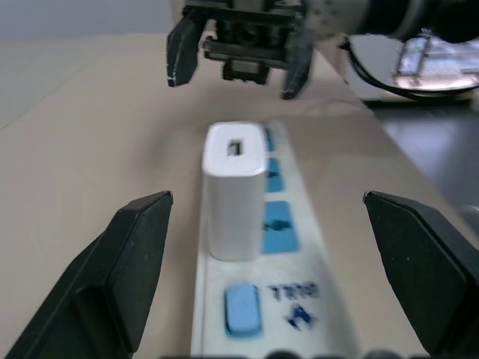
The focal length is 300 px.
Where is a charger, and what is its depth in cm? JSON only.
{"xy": [234, 191], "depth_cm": 11.5}
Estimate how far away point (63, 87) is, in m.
0.388
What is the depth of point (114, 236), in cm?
6.9
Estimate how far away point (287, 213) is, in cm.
16.1
